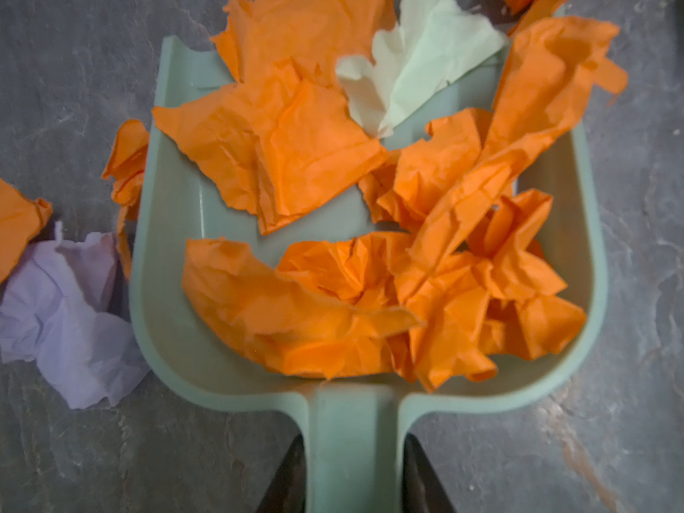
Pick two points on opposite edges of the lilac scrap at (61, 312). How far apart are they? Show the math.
Actual size: about 6.4 cm
Opposite edges: (42, 241), (87, 407)
Size in the image = sqrt((87 - 42)^2 + (407 - 241)^2) = 172 px
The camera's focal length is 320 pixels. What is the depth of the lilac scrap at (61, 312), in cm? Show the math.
Distance = focal length * actual size / size in the image = 320 * 6.4 / 172 = 11.9 cm
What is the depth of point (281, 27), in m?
0.115
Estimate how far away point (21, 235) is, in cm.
12.1
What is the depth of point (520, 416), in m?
0.112
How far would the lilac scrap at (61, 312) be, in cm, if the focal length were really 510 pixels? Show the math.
Distance = focal length * actual size / size in the image = 510 * 6.4 / 172 = 19.0 cm
